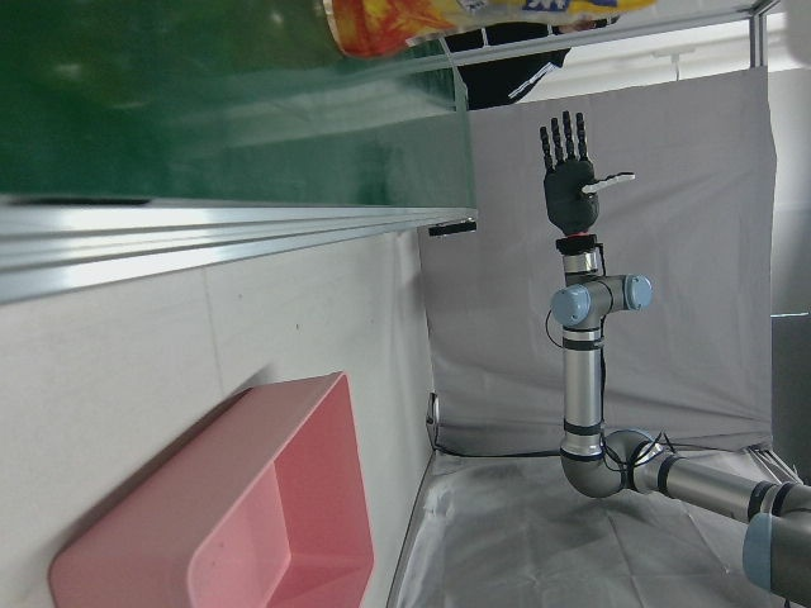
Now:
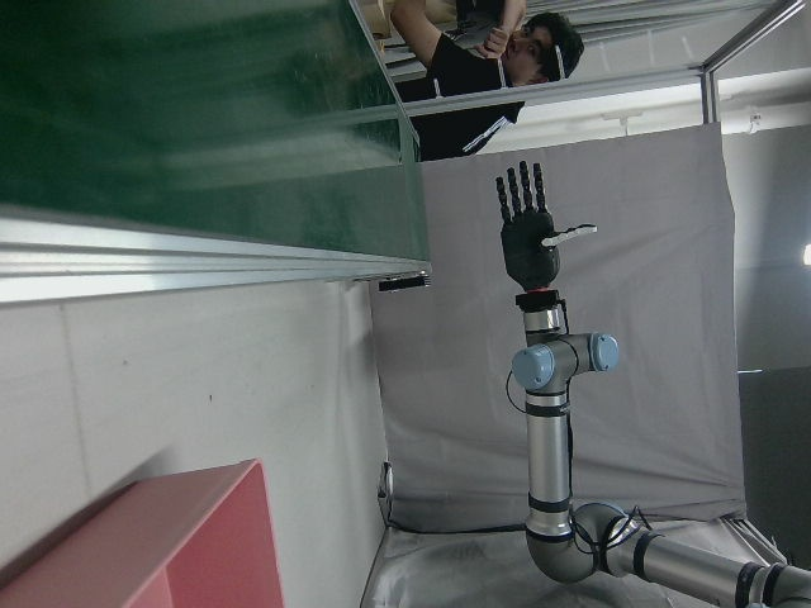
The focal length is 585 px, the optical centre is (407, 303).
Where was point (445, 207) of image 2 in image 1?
[490, 154]
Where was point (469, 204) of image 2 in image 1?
[514, 151]
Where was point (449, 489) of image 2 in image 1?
[491, 418]
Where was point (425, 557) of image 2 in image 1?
[468, 476]
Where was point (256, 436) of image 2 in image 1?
[330, 360]
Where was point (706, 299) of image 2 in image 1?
[743, 243]
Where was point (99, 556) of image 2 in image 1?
[242, 433]
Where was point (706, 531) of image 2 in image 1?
[731, 459]
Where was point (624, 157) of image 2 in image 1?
[667, 103]
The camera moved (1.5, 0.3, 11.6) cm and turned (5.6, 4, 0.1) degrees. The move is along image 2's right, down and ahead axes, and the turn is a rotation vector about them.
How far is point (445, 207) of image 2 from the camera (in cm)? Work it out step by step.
Same point in image 1: (490, 154)
Lens distortion: small
Corrected for the turn = (490, 154) rotated by (-5.6, -4, -0.1) degrees = (447, 214)
Parallax in y = 214 − 207 = 7 px, too small to triangulate
Estimated depth ≈ 149.3 cm
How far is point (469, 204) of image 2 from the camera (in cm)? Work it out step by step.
Same point in image 1: (514, 151)
Lens distortion: small
Corrected for the turn = (514, 151) rotated by (-5.6, -4, -0.1) degrees = (470, 212)
Parallax in y = 212 − 204 = 8 px, too small to triangulate
Estimated depth ≈ 148.8 cm
